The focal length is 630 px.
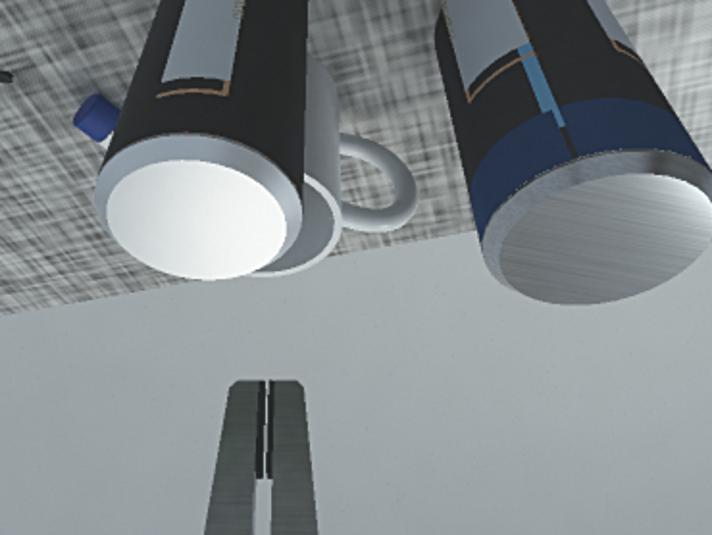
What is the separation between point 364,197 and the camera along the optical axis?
1.123 ft

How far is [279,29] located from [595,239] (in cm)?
10.9

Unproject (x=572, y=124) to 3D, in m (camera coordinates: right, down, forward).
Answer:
(0.058, -0.039, 0.174)

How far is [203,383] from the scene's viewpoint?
2130mm

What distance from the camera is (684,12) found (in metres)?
0.263

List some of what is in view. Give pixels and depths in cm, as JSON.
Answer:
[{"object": "can", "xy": [216, 108], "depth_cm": 14.6}]

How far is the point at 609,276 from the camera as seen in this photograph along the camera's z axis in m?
0.199

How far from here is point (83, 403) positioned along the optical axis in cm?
222.1

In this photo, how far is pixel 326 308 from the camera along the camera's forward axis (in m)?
1.806

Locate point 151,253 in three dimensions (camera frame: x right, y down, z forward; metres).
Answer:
(-0.054, -0.004, 0.164)

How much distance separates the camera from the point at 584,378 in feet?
7.068

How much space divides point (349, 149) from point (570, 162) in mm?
133

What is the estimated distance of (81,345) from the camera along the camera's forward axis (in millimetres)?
1924
